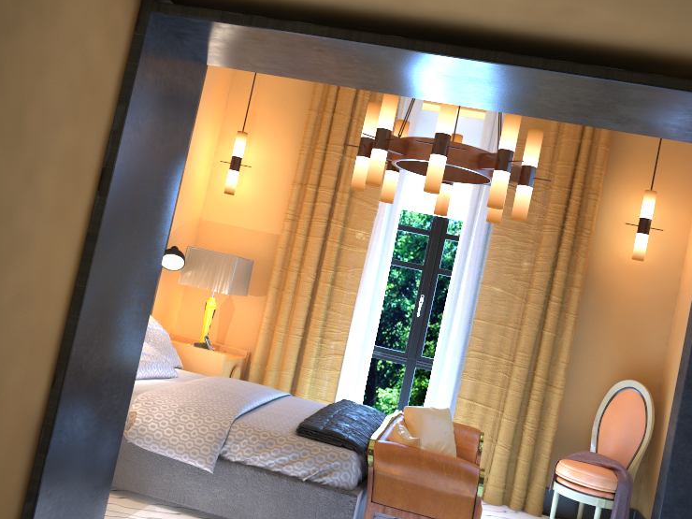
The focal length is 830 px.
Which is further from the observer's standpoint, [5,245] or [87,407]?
[87,407]

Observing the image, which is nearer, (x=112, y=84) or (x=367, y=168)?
(x=112, y=84)

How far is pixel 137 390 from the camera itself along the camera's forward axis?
477 centimetres

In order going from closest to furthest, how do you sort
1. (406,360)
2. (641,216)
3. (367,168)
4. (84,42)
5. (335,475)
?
(84,42) < (335,475) < (367,168) < (641,216) < (406,360)

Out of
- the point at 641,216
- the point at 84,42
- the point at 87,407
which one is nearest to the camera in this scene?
the point at 84,42

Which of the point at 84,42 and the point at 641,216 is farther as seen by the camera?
the point at 641,216

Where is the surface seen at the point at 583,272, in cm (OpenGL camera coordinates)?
(180, -10, -636)

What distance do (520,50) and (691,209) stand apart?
4.38 meters

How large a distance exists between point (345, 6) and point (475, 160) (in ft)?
7.24

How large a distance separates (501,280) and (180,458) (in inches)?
123

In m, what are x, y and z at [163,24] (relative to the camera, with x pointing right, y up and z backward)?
(-0.63, 0.81, -2.82)

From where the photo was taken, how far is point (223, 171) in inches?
279

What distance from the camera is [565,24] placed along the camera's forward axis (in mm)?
2332

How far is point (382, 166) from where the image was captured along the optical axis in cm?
458

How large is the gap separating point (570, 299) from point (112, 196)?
445 cm

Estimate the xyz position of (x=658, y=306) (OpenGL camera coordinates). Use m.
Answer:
(2.39, -0.36, -6.45)

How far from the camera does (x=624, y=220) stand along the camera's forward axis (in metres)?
6.53

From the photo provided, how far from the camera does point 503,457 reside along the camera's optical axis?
632 cm

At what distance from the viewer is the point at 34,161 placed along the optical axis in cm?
230

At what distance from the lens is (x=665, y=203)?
6494 millimetres

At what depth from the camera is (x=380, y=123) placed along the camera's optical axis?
459cm

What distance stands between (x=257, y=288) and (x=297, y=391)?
945 mm

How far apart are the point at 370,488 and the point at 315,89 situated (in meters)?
3.56
